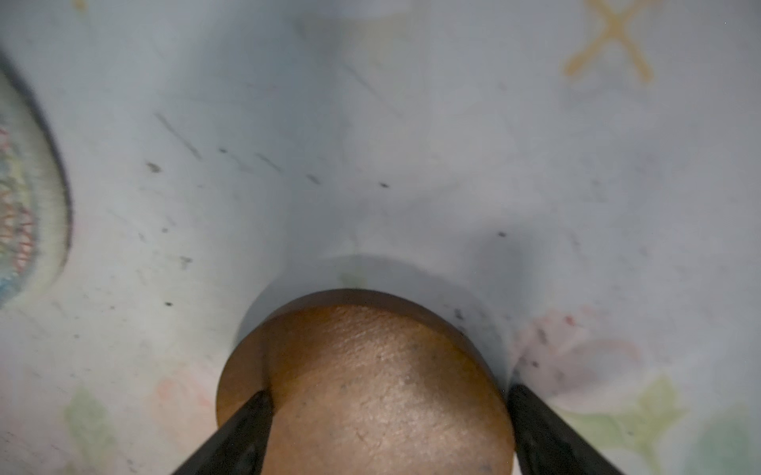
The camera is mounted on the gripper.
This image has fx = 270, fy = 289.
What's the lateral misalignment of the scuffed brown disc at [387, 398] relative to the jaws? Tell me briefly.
For the scuffed brown disc: 0.1 centimetres right.
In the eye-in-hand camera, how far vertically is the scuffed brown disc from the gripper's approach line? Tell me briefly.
A correction of 0.6 centimetres up.
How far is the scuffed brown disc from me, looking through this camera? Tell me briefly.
Around 8.9 centimetres.
